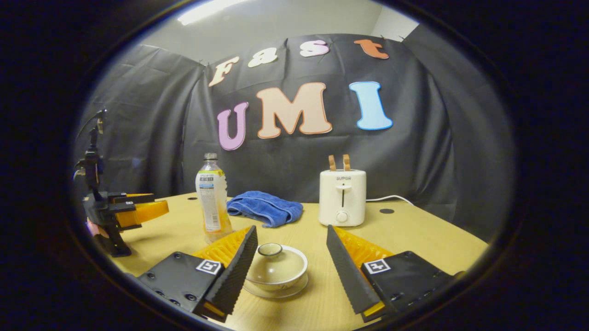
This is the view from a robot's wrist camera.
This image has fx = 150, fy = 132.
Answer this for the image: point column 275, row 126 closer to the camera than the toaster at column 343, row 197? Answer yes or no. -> No
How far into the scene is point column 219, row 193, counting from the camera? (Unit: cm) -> I'd estimate 24.9 cm.
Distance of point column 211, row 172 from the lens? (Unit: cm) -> Roughly 23.8 cm from the viewpoint.
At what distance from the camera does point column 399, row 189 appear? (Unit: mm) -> About 535 mm from the camera.
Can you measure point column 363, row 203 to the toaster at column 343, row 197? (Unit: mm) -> Around 64 mm.
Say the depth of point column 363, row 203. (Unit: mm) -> I'd estimate 369 mm.
